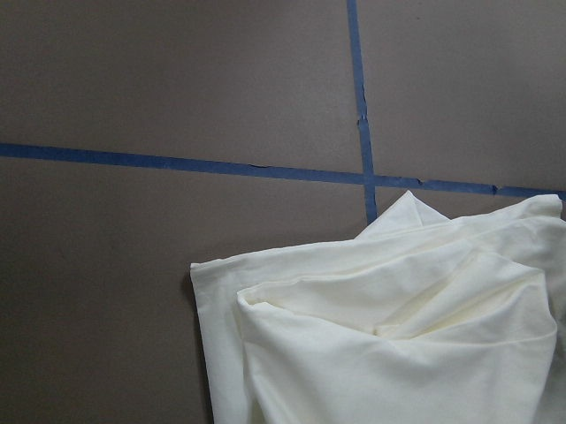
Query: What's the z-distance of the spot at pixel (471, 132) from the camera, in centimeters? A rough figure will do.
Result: 40
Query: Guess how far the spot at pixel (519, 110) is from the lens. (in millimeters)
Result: 423
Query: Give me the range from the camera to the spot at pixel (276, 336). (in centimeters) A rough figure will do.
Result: 29
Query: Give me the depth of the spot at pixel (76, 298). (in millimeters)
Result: 271
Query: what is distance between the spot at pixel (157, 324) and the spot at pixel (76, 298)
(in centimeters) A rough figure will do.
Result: 6
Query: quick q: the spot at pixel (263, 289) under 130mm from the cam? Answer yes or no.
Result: No
